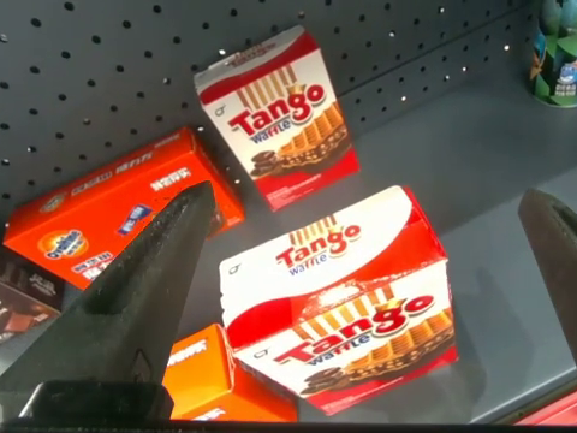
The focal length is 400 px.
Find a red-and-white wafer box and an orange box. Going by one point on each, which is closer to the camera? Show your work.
Red-and-white wafer box: at (337, 290), depth: about 16.4 cm
Orange box: at (75, 227), depth: about 33.1 cm
Depths: 16.4 < 33.1
Answer: red-and-white wafer box
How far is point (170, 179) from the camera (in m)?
0.334
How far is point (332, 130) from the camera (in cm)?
35.3
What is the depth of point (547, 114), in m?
0.377
